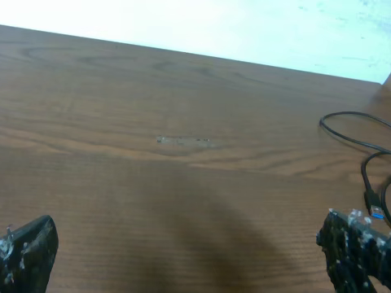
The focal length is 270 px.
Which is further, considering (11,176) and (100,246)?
(11,176)

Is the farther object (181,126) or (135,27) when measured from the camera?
(135,27)

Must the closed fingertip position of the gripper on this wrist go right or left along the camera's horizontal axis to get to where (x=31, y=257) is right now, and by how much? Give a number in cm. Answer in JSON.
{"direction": "left", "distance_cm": 4.5}

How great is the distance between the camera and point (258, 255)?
0.857 ft

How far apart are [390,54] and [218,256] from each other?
2.047ft

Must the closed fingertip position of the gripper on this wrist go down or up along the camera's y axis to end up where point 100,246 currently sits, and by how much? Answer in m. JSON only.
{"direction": "down", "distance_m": 0.056}

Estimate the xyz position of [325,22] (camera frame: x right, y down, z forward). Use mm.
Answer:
(265, -254, 548)

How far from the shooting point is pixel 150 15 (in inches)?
20.47

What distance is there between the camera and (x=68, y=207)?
0.257 m

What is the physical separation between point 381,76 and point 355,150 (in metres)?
0.328

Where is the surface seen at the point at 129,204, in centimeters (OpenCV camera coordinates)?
(-6.9, 6.1, 27.4)

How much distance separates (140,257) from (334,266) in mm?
185

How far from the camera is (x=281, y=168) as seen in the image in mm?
363

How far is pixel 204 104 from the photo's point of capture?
0.444 metres

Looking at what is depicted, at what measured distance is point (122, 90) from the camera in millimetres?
426

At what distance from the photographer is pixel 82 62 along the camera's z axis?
468 mm

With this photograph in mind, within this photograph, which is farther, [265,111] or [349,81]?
[349,81]

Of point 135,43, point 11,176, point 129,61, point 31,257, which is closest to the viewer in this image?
point 31,257

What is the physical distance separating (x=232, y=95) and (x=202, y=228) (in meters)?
0.284

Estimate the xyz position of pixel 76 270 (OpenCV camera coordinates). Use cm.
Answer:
(-10.0, 10.4, 21.6)

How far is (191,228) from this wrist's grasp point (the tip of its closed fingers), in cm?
17.9

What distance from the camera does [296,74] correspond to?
60.9 cm

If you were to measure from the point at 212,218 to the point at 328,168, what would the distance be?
20.3cm

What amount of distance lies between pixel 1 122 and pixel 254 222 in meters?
0.332

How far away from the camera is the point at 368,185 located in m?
0.369

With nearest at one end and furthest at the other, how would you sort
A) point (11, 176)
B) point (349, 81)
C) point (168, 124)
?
1. point (11, 176)
2. point (168, 124)
3. point (349, 81)

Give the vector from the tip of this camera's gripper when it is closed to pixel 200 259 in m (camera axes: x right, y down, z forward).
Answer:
(0.009, 0.071, 0.151)
